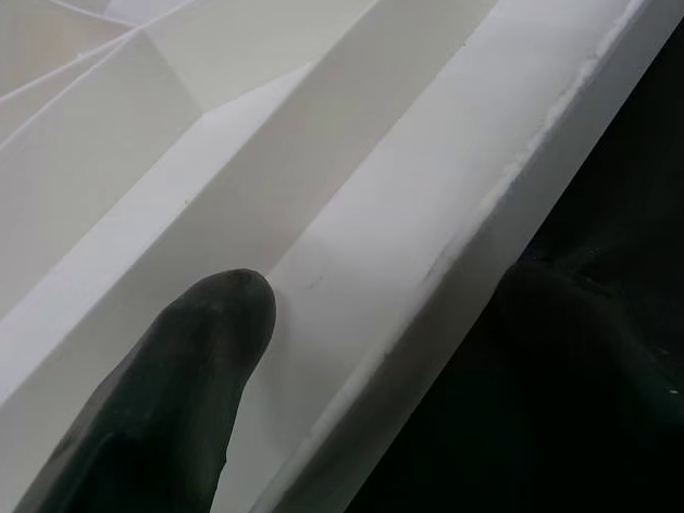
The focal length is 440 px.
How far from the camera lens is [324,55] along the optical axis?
117mm

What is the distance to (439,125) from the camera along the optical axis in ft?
0.42

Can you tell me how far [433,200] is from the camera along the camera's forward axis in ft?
0.38

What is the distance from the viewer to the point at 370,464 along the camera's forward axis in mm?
78

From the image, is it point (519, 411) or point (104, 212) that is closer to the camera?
point (519, 411)

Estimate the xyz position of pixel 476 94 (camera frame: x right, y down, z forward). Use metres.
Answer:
(0.038, -0.046, 0.125)

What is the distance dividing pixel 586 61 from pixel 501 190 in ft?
0.09

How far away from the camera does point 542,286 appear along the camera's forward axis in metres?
0.08

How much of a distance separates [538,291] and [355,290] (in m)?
0.04

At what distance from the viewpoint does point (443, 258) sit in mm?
72

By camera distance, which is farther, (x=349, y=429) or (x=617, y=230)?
(x=617, y=230)

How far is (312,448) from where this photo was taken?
2.46 inches

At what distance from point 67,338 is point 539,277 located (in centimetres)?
10.7

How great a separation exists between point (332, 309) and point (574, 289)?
0.180 ft

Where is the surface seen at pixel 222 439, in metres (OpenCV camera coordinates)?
(-0.019, 0.029, 0.069)

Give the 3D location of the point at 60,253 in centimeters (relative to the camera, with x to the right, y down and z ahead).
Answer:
(-11.0, -0.1, 17.2)

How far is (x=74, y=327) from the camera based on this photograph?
0.11 metres

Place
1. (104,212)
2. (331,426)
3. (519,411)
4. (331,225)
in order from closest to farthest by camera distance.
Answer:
(331,426), (519,411), (331,225), (104,212)

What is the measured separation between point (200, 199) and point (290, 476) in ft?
0.24

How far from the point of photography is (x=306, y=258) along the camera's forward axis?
0.408 ft

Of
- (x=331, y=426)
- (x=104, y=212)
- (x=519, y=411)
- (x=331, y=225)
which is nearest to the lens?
(x=331, y=426)

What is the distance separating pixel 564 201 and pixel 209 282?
8.4 centimetres

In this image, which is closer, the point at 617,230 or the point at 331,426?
the point at 331,426
